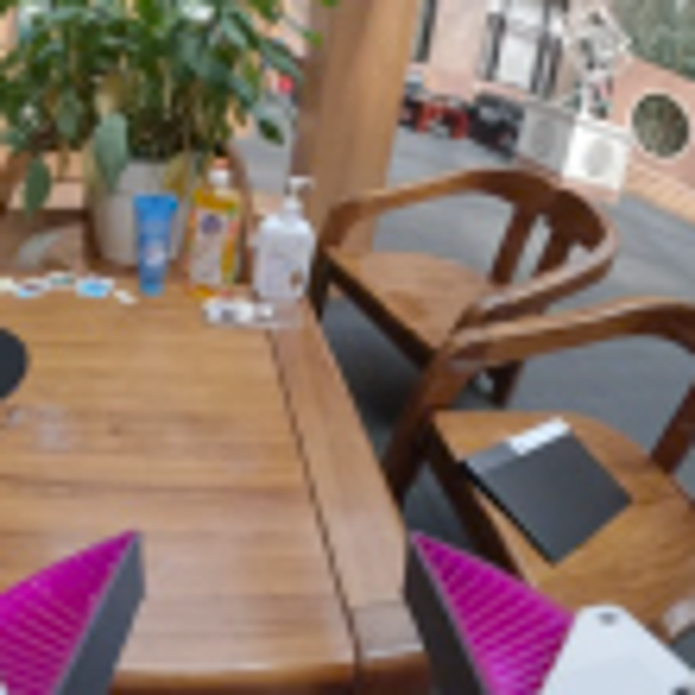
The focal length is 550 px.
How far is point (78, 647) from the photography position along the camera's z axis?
0.089 meters

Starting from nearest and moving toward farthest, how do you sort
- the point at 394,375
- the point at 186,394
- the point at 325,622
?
the point at 325,622
the point at 186,394
the point at 394,375

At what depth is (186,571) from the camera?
43.4 centimetres

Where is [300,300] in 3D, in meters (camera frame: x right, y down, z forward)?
(-0.075, -0.077, 0.888)

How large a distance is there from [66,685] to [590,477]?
0.986 metres

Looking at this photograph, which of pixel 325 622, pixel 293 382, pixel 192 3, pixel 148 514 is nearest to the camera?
pixel 325 622

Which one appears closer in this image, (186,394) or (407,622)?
(407,622)

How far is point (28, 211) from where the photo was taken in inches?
40.16

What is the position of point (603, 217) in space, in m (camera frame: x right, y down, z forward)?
(0.684, -0.332, 1.318)

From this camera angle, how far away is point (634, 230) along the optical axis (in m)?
4.477

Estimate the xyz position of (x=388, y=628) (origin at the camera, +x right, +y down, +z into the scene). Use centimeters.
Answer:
(4.1, 23.5, 42.3)

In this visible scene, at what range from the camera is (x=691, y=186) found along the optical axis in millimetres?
6150

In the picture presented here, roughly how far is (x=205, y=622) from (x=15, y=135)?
1.183m

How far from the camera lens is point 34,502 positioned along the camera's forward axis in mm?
445

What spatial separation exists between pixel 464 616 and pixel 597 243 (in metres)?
1.399

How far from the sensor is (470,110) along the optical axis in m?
6.334

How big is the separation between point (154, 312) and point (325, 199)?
1292 millimetres

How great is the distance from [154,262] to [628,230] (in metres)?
4.695

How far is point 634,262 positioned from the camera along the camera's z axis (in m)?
3.592

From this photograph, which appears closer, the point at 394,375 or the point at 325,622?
the point at 325,622

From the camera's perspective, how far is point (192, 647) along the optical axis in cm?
37.3

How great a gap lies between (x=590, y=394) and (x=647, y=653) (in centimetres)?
204.7

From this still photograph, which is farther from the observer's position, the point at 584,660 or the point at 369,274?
the point at 369,274
